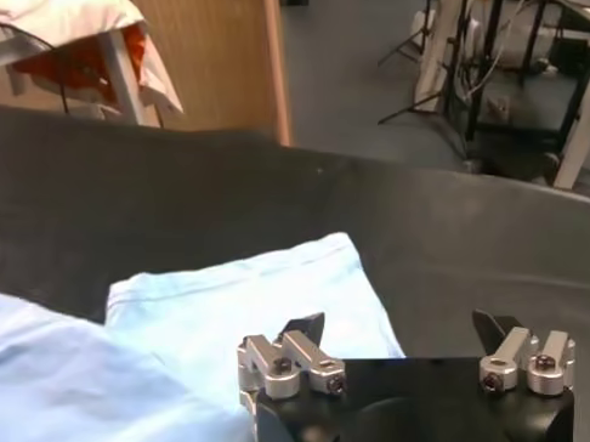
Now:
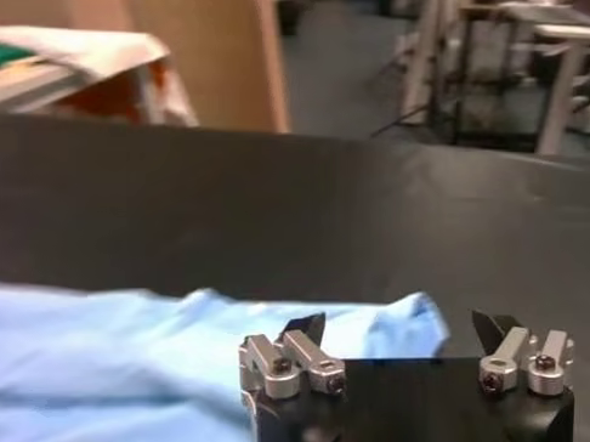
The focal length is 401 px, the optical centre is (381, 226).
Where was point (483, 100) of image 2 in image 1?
[502, 88]
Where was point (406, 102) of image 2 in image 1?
[420, 87]
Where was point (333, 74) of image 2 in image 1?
[343, 50]
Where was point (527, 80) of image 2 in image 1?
[550, 69]
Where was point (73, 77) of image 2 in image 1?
[17, 40]
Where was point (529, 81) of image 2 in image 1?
[552, 71]
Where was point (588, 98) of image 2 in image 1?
out of view
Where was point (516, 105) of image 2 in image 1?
[537, 96]
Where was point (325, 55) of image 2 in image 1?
[336, 28]
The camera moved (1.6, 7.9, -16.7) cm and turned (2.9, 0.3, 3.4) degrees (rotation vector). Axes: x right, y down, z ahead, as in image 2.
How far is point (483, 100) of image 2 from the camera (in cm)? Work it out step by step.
Same point in image 1: (502, 88)
Lens distortion: small
Corrected for the turn = (502, 88) rotated by (-2.9, -0.3, -3.4) degrees = (490, 104)
Disparity in x = 490 - 483 = 7 px, too small to triangulate
Estimated depth: about 301.6 cm
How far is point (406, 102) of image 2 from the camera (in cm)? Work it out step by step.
Same point in image 1: (420, 87)
Lens distortion: small
Corrected for the turn = (420, 87) rotated by (-2.9, -0.3, -3.4) degrees = (410, 107)
Disparity in y = 107 - 102 = 5 px, too small to triangulate
Estimated depth: about 270.3 cm
